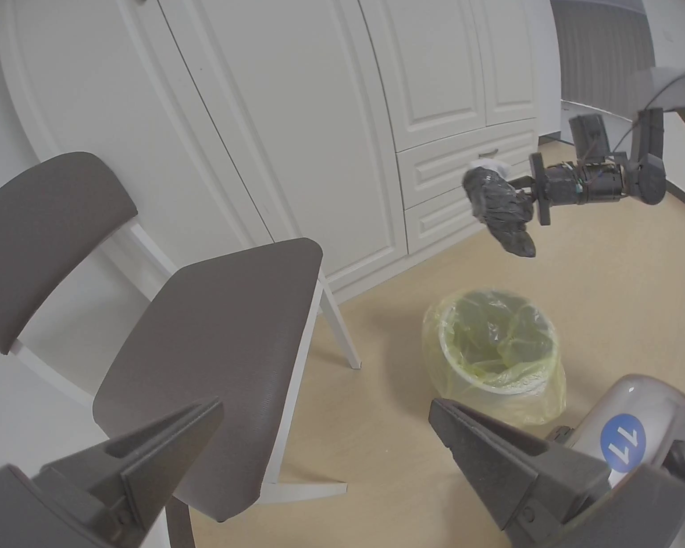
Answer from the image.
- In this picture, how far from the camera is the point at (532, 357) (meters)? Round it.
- The depth is 0.35 meters.
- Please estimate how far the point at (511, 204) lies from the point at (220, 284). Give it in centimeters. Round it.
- Around 46 centimeters, point to point.
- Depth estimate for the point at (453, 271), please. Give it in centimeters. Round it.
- Its depth is about 82 centimeters.
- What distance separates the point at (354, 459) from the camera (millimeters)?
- The point at (354, 459) sits about 454 millimeters away.
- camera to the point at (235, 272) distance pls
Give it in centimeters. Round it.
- 36 centimeters or so.
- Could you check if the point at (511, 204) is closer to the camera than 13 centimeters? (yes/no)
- No.
